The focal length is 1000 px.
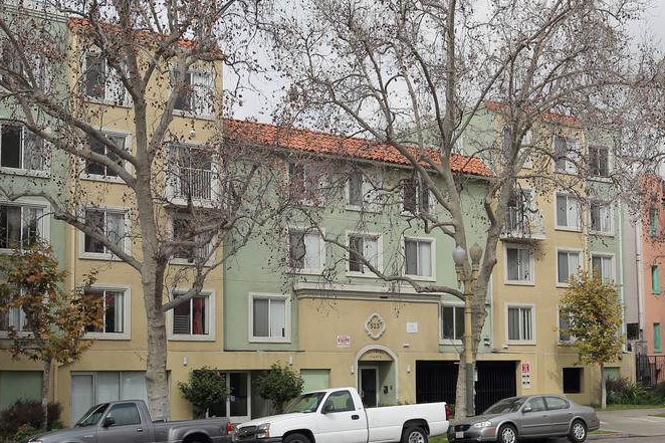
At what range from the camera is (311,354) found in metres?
35.5

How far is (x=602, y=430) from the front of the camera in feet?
100

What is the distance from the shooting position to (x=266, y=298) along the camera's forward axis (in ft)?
116

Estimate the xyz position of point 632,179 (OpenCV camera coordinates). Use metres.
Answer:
(9.86, -1.39, 32.78)

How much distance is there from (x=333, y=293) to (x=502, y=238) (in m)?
8.94

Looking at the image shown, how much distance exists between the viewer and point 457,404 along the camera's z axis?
28682 millimetres

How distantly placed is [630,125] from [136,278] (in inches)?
643

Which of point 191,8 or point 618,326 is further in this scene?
point 618,326

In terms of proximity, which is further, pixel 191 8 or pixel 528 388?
pixel 528 388

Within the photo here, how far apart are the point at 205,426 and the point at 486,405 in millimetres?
21485

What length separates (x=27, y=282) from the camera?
27.9 metres

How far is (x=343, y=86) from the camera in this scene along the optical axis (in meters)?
28.7

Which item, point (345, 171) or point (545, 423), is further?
point (345, 171)

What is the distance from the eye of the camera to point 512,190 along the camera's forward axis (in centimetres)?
3031

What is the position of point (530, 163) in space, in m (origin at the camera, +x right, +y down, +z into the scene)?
(8.74, -2.57, 43.92)

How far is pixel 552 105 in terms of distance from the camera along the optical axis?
28574 millimetres

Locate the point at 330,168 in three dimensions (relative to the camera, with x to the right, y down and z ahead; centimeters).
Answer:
(-5, -163, 3063)

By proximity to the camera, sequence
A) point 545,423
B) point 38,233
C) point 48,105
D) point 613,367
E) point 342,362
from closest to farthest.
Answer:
point 48,105 < point 545,423 < point 38,233 < point 342,362 < point 613,367

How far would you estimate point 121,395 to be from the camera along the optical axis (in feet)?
106

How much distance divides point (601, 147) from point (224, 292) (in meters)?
13.5

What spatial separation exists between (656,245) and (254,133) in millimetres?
27642

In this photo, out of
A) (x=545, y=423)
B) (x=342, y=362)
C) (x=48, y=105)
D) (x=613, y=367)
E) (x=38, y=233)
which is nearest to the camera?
(x=48, y=105)

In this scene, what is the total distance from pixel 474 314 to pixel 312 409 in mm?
7742
